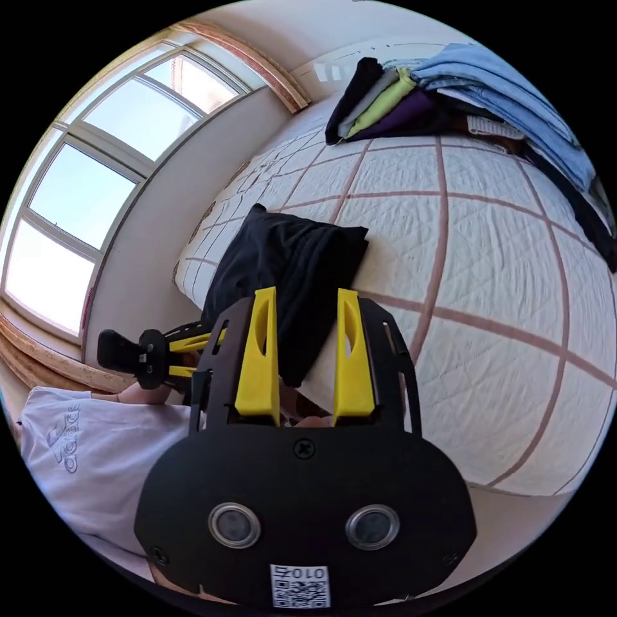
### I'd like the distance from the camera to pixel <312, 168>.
Around 17.4 inches

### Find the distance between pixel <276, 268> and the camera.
Around 10.2 inches

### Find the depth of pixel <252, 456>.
Around 1.6 inches

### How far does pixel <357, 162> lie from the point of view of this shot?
Around 13.4 inches

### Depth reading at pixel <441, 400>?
Around 5.7 inches

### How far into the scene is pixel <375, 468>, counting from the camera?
Around 1.5 inches

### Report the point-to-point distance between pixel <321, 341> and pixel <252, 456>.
Around 8.2 inches

